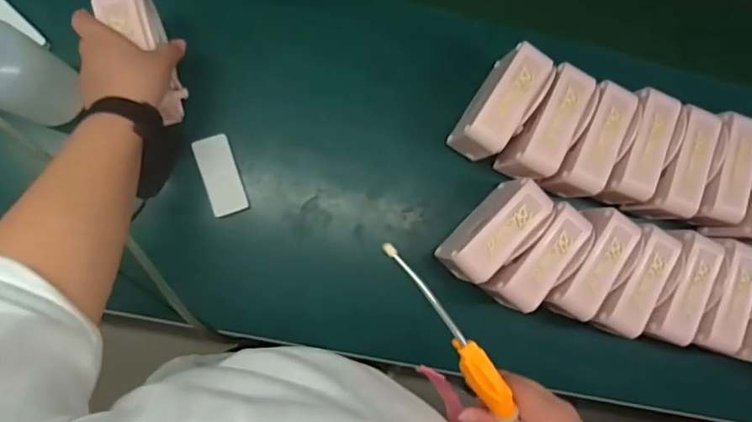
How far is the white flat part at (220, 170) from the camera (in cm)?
63.6
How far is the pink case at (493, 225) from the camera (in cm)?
63.0
